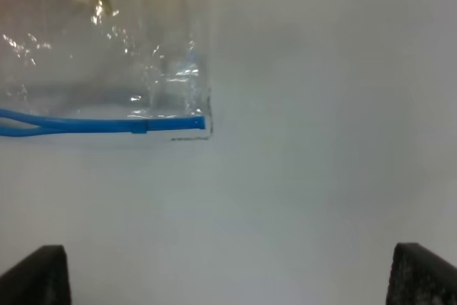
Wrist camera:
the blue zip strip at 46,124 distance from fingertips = 32.1 cm
